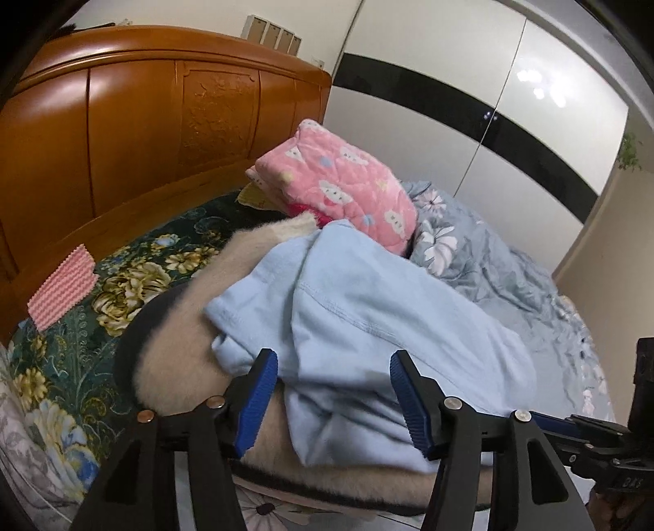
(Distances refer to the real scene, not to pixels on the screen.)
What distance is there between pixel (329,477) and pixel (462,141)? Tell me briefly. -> Straight-line distance, pixel (329,477) to pixel (462,141): 181.0 centimetres.
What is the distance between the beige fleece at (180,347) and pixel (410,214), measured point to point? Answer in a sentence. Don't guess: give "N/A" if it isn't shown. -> distance from the beige fleece at (180,347) to pixel (410,214) is roughly 62.1 centimetres
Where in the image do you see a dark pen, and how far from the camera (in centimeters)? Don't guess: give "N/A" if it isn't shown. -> N/A
